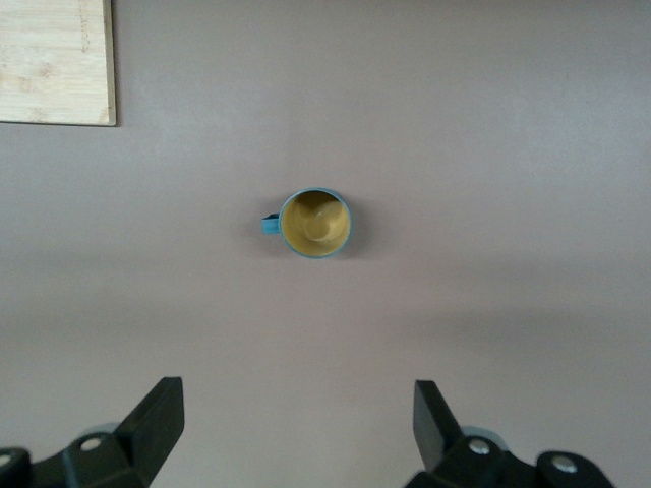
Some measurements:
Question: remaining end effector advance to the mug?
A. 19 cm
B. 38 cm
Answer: B

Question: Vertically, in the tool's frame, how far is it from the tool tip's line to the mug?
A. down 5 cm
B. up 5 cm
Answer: B

